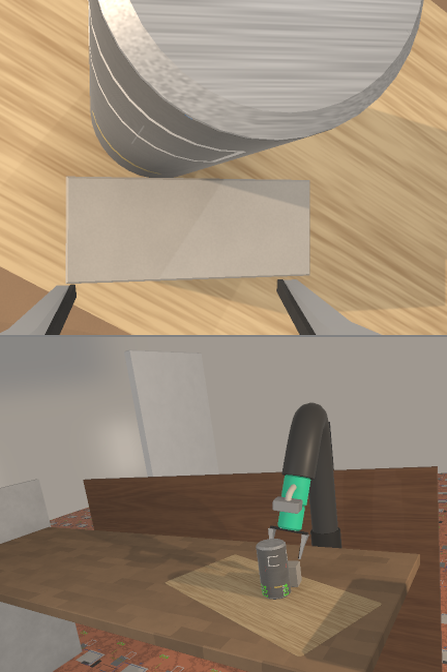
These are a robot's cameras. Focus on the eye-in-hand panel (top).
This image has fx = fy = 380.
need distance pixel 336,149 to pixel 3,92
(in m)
0.171m
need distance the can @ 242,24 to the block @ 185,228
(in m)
0.082m
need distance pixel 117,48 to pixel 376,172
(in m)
0.190m
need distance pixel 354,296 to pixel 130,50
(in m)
0.195m
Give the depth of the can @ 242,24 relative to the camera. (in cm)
6.7cm
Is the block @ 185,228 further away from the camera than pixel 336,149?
no
